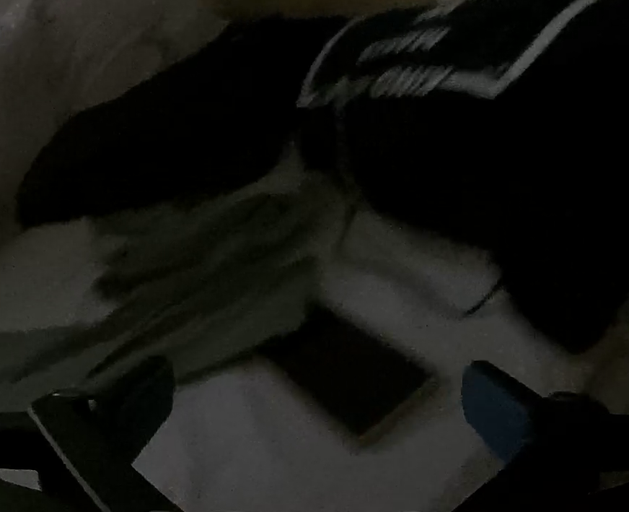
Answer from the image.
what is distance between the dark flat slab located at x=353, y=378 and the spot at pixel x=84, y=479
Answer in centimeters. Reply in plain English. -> The actual distance between the dark flat slab located at x=353, y=378 and the spot at pixel x=84, y=479 is close to 31.6 cm.
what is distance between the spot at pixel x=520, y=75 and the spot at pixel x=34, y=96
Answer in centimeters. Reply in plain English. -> The actual distance between the spot at pixel x=520, y=75 and the spot at pixel x=34, y=96 is close to 83.0 cm.
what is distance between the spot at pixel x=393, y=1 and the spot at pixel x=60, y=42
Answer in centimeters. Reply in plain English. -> The actual distance between the spot at pixel x=393, y=1 and the spot at pixel x=60, y=42 is close to 59.2 cm.
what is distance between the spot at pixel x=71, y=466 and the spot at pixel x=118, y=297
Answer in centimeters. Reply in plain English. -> The actual distance between the spot at pixel x=71, y=466 and the spot at pixel x=118, y=297 is close to 48.8 cm.
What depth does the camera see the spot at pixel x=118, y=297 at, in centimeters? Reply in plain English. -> Looking through the camera, the spot at pixel x=118, y=297 is about 52.7 cm away.
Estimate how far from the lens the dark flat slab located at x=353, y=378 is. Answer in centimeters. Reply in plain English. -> The image puts the dark flat slab located at x=353, y=378 at a depth of 37.1 cm.
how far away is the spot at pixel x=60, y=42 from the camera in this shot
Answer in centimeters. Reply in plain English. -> Measured from the camera, the spot at pixel x=60, y=42 is 85.5 cm away.
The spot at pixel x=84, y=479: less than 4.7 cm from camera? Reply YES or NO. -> NO
